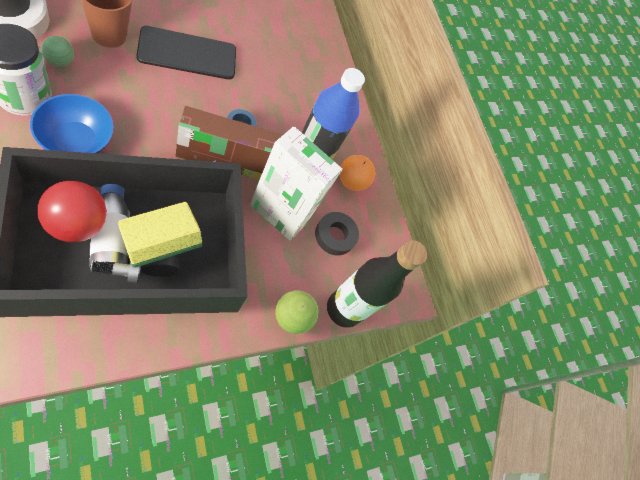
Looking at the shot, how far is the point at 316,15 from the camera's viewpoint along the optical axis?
101.8 cm

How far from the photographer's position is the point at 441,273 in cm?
94.0

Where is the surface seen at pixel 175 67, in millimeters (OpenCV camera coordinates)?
(-241, -287, 860)

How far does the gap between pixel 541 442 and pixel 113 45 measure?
178.5 centimetres

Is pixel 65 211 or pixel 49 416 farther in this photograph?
pixel 49 416

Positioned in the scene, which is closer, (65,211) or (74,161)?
(65,211)

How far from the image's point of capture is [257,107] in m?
0.89

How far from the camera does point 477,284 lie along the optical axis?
33.43 inches

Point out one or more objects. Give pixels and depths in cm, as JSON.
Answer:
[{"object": "bowl", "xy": [71, 124], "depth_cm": 76.6}]

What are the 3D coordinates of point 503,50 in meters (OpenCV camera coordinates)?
(0.931, -0.962, 2.620)

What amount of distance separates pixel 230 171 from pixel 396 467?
126.0 cm

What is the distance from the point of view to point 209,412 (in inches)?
60.03

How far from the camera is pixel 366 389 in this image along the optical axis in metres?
1.70

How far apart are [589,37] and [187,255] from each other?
298.5 cm

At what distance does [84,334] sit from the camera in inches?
26.08

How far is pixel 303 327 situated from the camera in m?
0.71

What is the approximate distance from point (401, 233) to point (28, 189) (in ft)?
1.86
